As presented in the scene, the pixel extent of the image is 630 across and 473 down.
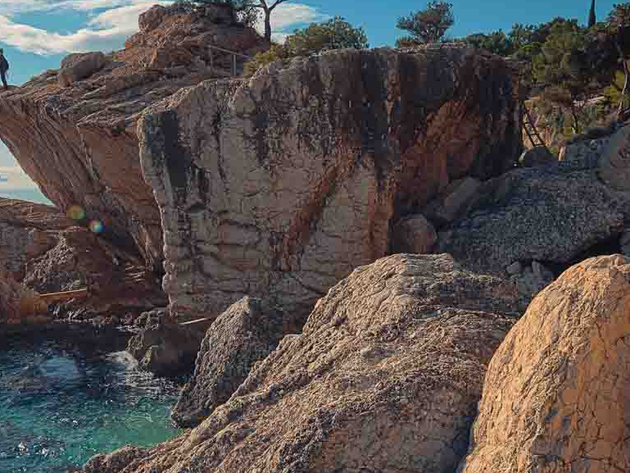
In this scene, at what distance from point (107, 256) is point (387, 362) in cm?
2700

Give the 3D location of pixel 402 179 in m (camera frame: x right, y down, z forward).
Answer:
(2.70, -1.73, 23.38)

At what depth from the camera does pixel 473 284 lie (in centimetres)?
1180

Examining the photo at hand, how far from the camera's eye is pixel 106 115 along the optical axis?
29.9m

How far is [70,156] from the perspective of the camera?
34918 mm

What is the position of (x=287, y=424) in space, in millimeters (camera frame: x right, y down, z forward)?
(-382, 2544, 9290)

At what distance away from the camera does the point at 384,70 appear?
22.3 m

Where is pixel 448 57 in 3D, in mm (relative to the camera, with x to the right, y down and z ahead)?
(4019, -5423, 23355)

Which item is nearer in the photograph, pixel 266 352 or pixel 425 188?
pixel 266 352

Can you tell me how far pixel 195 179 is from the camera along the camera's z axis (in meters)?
22.9

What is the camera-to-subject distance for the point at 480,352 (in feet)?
31.6

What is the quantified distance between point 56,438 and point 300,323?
23.1 ft

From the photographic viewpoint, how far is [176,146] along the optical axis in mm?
22823

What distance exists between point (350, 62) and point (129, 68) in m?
16.2

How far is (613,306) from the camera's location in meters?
7.04

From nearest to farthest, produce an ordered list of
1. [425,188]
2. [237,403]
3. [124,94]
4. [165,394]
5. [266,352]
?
1. [237,403]
2. [266,352]
3. [165,394]
4. [425,188]
5. [124,94]

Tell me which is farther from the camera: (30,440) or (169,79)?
(169,79)

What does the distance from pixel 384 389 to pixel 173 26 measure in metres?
33.7

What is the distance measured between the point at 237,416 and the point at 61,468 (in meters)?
7.34

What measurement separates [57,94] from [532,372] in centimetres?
3135

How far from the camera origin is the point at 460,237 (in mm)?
22116

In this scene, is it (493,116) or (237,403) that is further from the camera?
(493,116)

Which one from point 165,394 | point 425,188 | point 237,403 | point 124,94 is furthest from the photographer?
point 124,94
